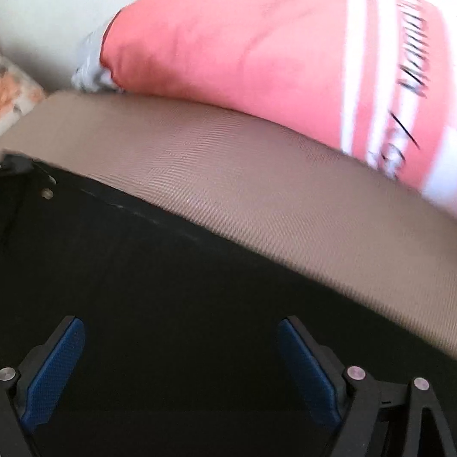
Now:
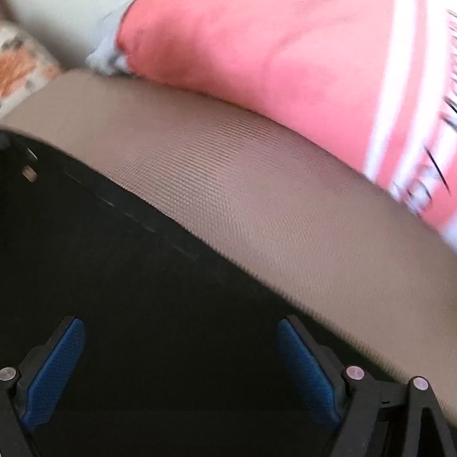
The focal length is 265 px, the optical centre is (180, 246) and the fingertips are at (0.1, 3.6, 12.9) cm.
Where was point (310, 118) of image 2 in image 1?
[285, 106]
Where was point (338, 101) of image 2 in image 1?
[308, 87]
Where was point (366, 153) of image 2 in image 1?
[339, 129]
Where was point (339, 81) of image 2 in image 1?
[306, 68]
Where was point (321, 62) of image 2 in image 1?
[289, 55]
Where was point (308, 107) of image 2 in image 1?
[282, 96]
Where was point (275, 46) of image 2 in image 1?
[247, 46]
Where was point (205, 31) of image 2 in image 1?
[183, 41]
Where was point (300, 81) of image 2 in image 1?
[273, 74]
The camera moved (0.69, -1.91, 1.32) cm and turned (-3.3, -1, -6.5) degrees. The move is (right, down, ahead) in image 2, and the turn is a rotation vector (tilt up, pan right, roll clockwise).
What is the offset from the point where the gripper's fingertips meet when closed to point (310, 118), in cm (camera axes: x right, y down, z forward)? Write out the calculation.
Match in image 1: (285, 106)
Lens distortion: noticeable, but triangulation still works here
Corrected for the turn = (285, 106) rotated by (3.3, 1, 6.5) degrees = (311, 98)
Shift in y = 98 - 118 = -20 px
Pixels from centre = 98 - 246 = -148 px
Depth = (focal length * move down - pixels from centre * move ahead) / shift = (265 * (-1.91) - (-148) * 1.32) / (-20) = (-506.15 - (-195.36)) / (-20) = -310.79 / (-20) = 15.5 cm
Right of the camera ≈ 9.1 cm
Down from the camera ≈ -9.0 cm
Offset = (right, down, depth) - fingertips = (9.1, -9.0, 15.5) - (0.1, 3.6, 12.9) = (9.0, -12.6, 2.6) cm
If I closed now, would that point be between the fingertips? no
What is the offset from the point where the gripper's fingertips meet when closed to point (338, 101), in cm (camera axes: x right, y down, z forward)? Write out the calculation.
Match in image 1: (308, 87)
Lens distortion: too large to triangulate
Estimated depth ≈ 12.7 cm
Right of the camera ≈ 10.0 cm
Down from the camera ≈ -9.2 cm
Offset = (right, down, depth) - fingertips = (10.0, -9.2, 12.7) - (0.1, 3.6, 12.9) = (9.9, -12.8, -0.2) cm
If I closed now, would that point be between the fingertips? no
